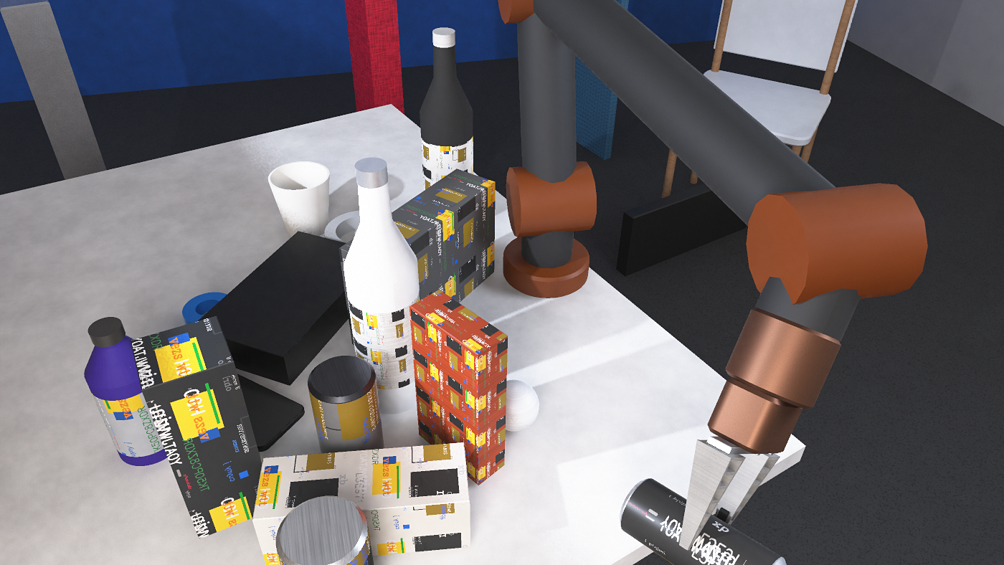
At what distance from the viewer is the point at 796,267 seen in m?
0.580

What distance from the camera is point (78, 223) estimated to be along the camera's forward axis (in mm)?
1169

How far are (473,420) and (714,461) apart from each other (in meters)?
0.243

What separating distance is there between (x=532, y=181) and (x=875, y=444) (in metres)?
1.448

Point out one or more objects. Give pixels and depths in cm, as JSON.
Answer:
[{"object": "bottle", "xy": [382, 290], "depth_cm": 75.6}]

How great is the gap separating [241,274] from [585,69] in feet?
7.425

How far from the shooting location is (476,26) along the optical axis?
388.3 centimetres

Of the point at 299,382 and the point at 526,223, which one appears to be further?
the point at 526,223

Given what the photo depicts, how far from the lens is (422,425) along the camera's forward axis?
2.696ft

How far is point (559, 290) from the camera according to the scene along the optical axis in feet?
3.375

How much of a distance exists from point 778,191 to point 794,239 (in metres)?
0.059

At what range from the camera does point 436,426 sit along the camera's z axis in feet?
2.620

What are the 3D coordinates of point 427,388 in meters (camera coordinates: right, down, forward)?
(-0.076, 0.110, 0.775)

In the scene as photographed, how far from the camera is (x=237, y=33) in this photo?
141.21 inches

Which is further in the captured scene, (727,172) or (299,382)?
(299,382)

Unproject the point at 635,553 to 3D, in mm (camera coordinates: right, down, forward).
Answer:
(131, 266, 737)

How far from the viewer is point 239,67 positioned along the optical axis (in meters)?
3.682

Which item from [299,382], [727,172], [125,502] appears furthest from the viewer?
[299,382]
